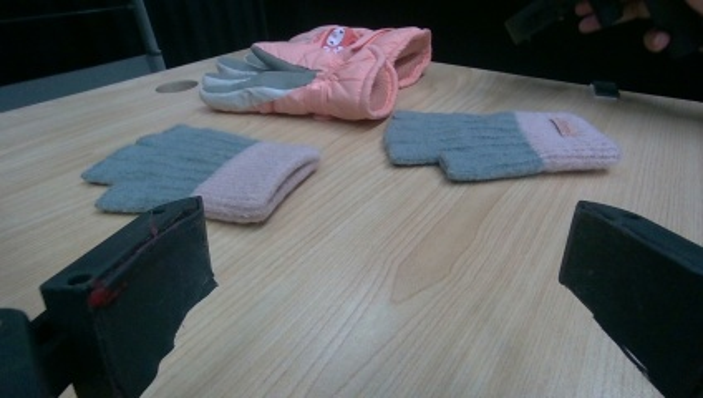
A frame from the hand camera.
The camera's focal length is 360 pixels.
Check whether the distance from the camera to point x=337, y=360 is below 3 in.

No

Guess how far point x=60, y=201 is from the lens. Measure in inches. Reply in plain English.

Point x=60, y=201 has a depth from the camera of 9.4 in.

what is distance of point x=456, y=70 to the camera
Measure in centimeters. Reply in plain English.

Point x=456, y=70 is at a depth of 45.6 cm.

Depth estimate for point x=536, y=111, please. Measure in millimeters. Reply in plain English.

In this image, the depth of point x=536, y=111 is roughly 309 mm.

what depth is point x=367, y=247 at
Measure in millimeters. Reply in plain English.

Point x=367, y=247 is at a depth of 192 mm.

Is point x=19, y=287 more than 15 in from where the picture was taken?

No

